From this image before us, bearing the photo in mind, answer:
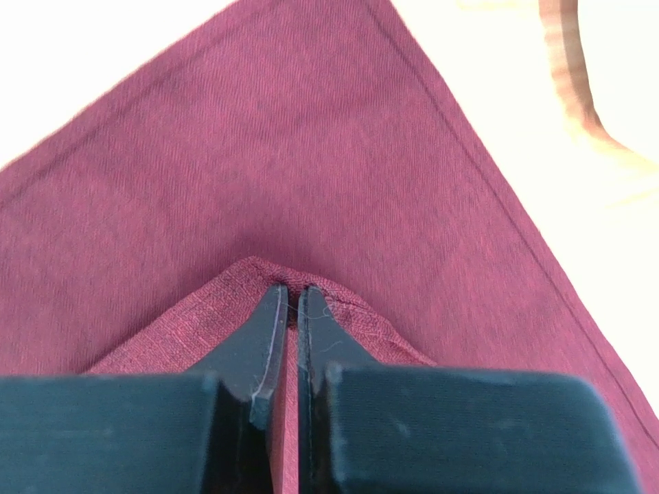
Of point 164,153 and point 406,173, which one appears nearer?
point 164,153

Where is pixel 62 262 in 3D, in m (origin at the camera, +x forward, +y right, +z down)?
(0.168, -0.107, 0.006)

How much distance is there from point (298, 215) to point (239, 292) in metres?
0.043

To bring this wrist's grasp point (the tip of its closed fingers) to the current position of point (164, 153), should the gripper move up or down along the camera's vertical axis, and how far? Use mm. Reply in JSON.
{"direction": "up", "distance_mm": 55}

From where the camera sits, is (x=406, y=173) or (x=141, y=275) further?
(x=406, y=173)

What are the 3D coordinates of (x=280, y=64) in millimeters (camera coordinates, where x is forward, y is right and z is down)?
(186, -21, -77)

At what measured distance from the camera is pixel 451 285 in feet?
0.719

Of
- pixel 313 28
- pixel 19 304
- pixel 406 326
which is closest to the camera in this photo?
pixel 19 304

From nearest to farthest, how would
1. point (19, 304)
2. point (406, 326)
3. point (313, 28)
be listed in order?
1. point (19, 304)
2. point (313, 28)
3. point (406, 326)

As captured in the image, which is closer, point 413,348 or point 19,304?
point 19,304

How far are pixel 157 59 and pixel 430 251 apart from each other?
14.6 centimetres

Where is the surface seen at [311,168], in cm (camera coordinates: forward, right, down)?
(19.4, -0.8, -3.4)

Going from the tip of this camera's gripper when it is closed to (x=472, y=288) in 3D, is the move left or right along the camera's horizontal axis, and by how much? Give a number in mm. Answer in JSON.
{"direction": "right", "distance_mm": 83}

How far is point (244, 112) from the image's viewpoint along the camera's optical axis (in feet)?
0.602

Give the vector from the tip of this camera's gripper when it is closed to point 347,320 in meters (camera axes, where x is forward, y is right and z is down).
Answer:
(0.038, 0.021, 0.014)

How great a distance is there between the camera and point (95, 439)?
0.030 m

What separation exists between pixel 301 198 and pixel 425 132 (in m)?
0.067

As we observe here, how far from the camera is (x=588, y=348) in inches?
9.69

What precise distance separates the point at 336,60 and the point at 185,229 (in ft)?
0.322

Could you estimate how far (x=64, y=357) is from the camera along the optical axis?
0.560 ft

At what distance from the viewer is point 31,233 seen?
0.163 metres

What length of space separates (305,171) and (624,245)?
17.8 centimetres

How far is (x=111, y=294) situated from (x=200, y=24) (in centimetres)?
11.6

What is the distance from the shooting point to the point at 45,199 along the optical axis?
0.537 ft

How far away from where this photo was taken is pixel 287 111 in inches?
7.43

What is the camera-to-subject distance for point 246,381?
73 mm

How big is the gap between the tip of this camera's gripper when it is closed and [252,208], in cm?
5.5
